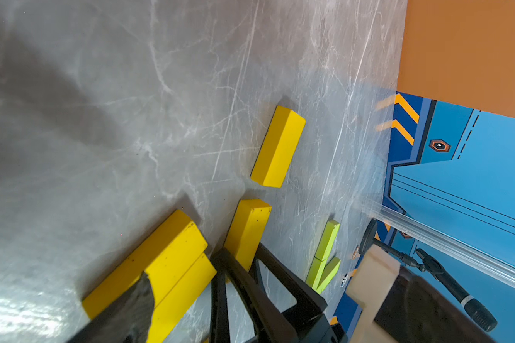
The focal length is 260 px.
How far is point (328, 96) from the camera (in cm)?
28.2
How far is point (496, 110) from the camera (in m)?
0.463
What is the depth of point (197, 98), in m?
0.144
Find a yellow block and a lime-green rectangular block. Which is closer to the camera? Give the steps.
Yellow block: at (286, 126), depth ≈ 20.4 cm
Lime-green rectangular block: at (332, 226), depth ≈ 42.4 cm
Compare the depths: 20.4 < 42.4
Answer: yellow block
